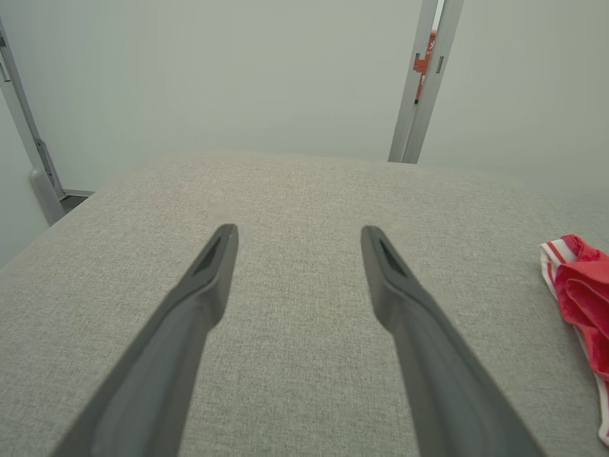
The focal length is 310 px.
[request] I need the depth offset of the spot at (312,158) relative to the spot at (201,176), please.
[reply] 72 millimetres
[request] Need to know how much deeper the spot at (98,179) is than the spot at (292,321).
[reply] 683 millimetres
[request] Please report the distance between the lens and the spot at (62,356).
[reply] 196 millimetres
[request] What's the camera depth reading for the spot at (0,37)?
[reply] 681 millimetres
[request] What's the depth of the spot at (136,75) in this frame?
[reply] 736 millimetres
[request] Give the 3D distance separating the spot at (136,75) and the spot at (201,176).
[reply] 536 millimetres
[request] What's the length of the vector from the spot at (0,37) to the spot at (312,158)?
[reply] 884 millimetres
